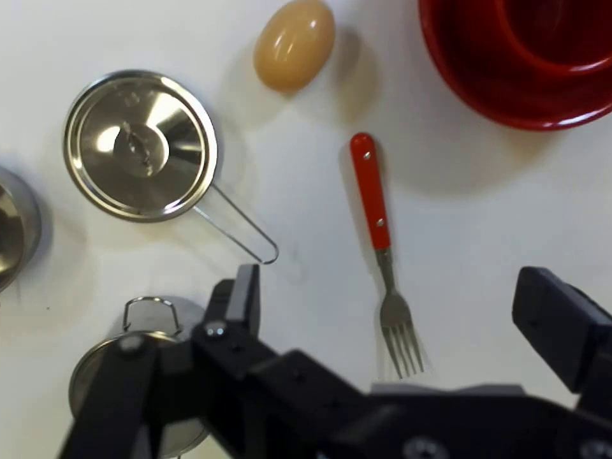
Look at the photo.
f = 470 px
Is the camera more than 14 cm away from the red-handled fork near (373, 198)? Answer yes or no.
Yes.

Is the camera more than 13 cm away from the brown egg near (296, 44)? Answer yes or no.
Yes.

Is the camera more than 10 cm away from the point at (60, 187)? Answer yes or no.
Yes.

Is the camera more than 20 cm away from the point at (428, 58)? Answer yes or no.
Yes.

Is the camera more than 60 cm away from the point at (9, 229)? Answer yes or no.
No.

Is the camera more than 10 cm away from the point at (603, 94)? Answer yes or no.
Yes.

